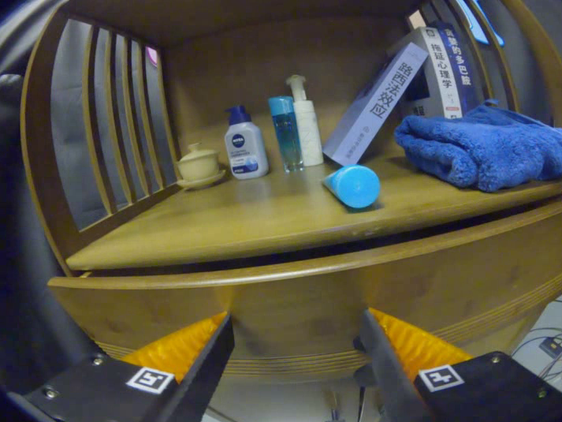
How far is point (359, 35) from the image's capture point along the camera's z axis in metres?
0.402

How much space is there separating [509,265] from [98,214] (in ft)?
2.387

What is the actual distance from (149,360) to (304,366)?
0.111 m

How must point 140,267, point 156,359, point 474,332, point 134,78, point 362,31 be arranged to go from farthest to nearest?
point 362,31, point 134,78, point 140,267, point 474,332, point 156,359

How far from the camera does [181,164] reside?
41.3cm

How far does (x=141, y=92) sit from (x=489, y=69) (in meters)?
0.551

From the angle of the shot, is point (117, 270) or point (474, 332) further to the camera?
point (117, 270)

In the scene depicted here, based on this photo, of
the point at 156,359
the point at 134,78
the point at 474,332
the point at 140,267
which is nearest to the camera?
the point at 156,359

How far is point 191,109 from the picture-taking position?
475 mm

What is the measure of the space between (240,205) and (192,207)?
0.254 ft

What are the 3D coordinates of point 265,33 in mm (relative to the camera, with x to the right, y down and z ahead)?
(-44, -422, 413)

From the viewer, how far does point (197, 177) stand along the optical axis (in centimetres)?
42.2

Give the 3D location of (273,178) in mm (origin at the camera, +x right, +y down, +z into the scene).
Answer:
(-11, -56, 390)

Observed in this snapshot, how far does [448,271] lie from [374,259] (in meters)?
0.050

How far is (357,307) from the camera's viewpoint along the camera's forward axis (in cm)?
13.6

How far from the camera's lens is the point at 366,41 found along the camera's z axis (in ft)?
1.330

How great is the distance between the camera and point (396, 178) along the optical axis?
24.9 cm

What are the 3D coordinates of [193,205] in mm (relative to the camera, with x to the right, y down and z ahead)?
(-112, -9, 317)

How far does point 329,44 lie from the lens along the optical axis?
1.364 feet

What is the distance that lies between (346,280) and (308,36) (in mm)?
534

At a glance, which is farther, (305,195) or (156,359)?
(305,195)

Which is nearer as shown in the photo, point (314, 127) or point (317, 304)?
point (317, 304)

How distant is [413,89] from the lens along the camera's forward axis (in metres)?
0.359
